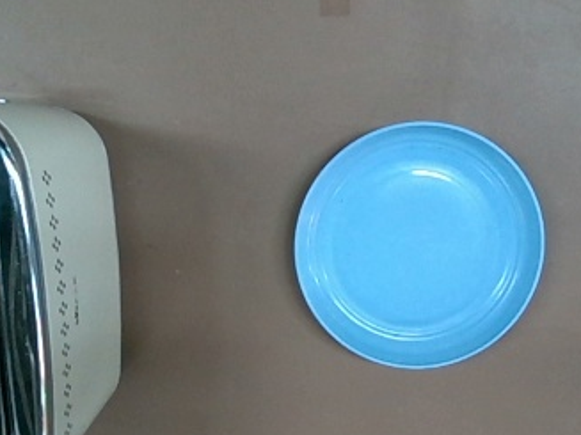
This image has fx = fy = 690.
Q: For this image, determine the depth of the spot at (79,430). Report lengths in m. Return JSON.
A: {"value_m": 0.459}
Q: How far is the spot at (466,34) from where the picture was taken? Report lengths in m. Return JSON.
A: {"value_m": 0.541}
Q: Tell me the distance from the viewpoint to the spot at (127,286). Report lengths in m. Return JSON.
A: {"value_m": 0.570}
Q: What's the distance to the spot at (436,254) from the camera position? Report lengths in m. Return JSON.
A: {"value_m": 0.556}
